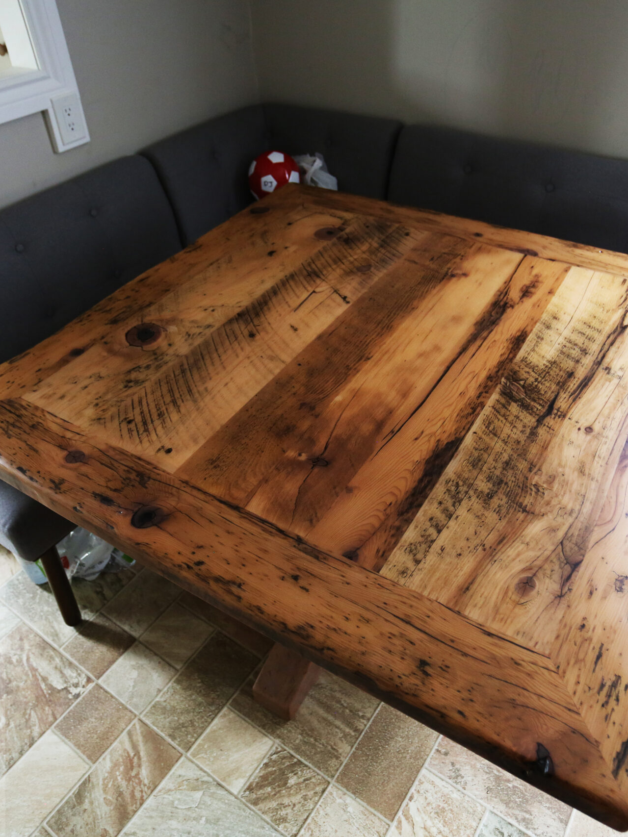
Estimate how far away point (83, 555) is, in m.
1.70
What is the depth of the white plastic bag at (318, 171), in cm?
222.1
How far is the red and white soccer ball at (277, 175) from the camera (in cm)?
219.5
